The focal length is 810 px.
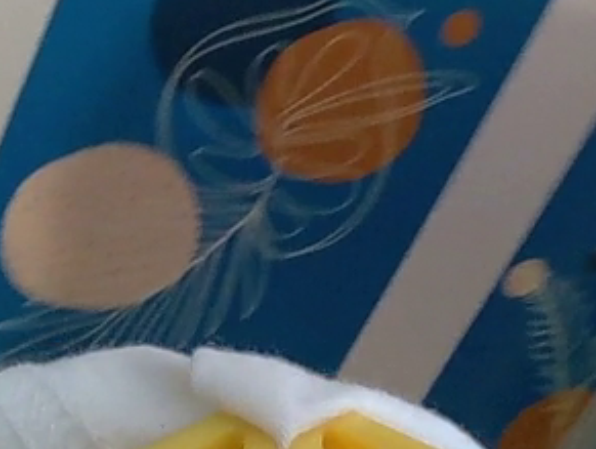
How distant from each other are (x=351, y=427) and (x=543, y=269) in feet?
2.832

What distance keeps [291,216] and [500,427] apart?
0.441 m

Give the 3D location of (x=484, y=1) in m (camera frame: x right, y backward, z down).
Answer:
(0.168, -0.713, -0.201)

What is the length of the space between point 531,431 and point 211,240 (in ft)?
1.744

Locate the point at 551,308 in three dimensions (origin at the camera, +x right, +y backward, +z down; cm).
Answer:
(29.0, -94.3, 9.4)

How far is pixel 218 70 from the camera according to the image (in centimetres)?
66.5

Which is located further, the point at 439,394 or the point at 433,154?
the point at 439,394

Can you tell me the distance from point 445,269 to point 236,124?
11.66 inches

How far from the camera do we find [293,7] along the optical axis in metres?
0.658

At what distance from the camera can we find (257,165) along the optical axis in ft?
2.373

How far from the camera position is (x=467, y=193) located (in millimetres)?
818

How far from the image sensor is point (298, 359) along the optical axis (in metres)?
0.857

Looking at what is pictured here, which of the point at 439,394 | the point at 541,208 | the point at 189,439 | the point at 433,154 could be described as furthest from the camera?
the point at 439,394

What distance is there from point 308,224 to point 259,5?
0.731 ft

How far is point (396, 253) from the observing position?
827mm

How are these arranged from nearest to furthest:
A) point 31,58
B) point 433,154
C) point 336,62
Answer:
point 31,58, point 336,62, point 433,154

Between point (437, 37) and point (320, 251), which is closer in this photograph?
point (437, 37)

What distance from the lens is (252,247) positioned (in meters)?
0.767

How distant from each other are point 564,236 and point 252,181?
37.3 cm

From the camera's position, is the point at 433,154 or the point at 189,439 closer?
the point at 189,439

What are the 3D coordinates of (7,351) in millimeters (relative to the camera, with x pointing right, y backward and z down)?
(-265, -739, 115)

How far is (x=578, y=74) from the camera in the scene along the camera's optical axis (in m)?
0.789

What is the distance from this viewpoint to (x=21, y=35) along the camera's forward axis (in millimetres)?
600
